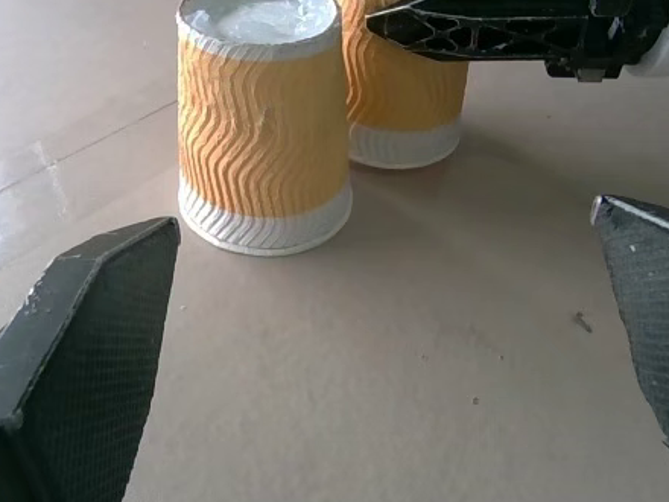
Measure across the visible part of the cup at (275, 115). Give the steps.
Physical size ≈ 6.1 cm
Edge pixels: (180, 117), (344, 114)
Size in pixels = √((344 − 180)² + (117 − 114)²) = 164 px
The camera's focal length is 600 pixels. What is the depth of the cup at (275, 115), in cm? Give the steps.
Depth = focal length × physical size ÷ size in pixels = 600 × 6.1 ÷ 164 = 22.3 cm
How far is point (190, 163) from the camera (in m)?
0.232
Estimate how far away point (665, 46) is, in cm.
20.8
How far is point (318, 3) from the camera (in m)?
0.214
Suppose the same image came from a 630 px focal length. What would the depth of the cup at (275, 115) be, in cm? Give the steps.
Depth = focal length × physical size ÷ size in pixels = 630 × 6.1 ÷ 164 = 23.4 cm
